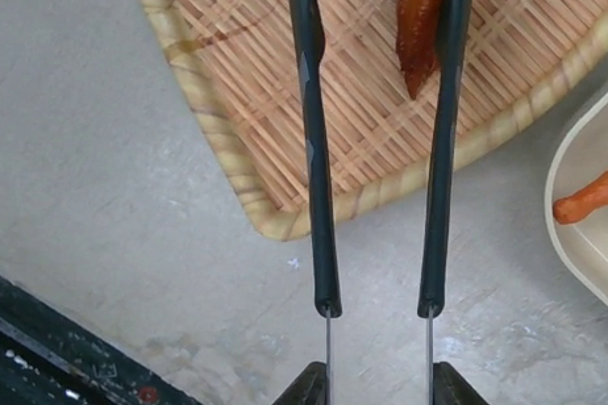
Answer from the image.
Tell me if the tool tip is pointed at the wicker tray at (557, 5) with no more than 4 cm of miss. No.
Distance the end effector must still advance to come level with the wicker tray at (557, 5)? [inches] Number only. 4.9
